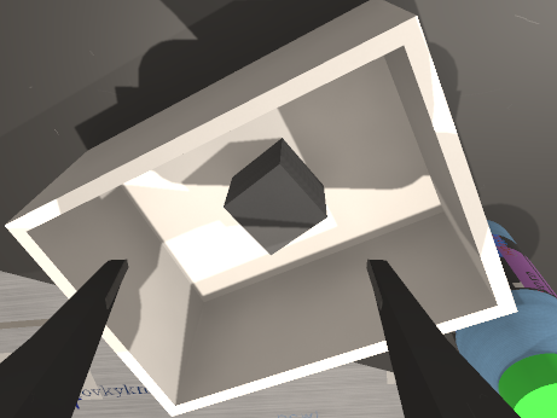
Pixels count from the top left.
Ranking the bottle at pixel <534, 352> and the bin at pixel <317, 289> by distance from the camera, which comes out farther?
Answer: The bin
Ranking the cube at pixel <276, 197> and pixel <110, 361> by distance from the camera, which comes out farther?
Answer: Pixel <110, 361>
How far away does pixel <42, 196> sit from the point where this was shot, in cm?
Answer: About 17.5 centimetres
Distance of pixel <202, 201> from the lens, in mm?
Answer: About 236 millimetres
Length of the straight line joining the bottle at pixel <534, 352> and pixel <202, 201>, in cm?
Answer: About 15.8 centimetres
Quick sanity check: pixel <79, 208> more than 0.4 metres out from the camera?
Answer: No
